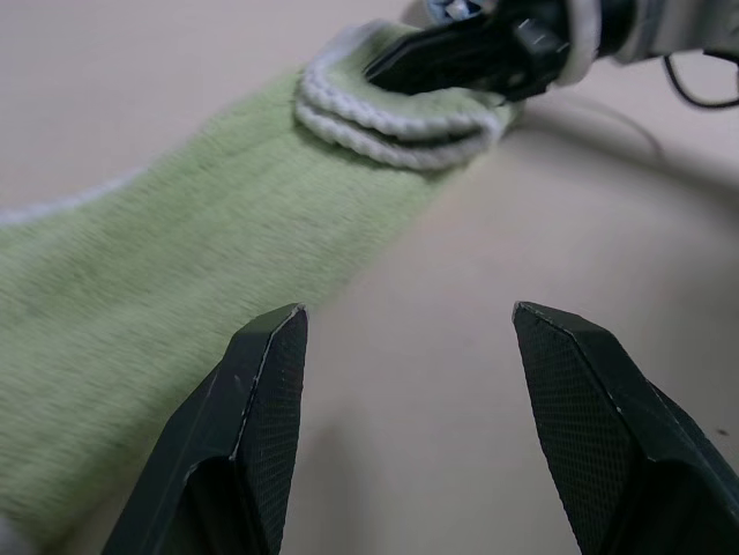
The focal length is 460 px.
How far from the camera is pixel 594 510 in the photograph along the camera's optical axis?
2.70 inches

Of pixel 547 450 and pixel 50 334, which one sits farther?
pixel 50 334

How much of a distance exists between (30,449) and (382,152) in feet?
0.557

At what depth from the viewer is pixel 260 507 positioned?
0.065 metres

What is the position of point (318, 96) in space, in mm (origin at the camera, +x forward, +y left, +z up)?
(218, 25, 87)

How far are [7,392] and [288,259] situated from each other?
9.1cm

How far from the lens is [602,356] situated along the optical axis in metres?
0.072

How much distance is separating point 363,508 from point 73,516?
69mm

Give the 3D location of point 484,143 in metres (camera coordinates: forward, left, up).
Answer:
(0.217, -0.054, 0.064)

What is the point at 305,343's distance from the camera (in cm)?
11.1

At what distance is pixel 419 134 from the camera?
0.212m

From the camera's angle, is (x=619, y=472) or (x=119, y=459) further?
(x=119, y=459)

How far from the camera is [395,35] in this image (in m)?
0.262

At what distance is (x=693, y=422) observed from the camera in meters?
0.064

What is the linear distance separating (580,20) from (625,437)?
0.230 meters

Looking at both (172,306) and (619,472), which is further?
(172,306)

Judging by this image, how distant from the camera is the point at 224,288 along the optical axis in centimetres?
15.6

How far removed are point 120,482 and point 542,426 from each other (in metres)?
0.102

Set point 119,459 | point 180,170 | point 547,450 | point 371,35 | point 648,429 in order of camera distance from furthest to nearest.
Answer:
point 371,35, point 180,170, point 119,459, point 547,450, point 648,429

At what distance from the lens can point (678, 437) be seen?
2.37 inches

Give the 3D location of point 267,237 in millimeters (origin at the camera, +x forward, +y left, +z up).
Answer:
(176, 40, 16)

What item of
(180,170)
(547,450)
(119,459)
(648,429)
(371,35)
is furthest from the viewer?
(371,35)

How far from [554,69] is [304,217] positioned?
154 mm
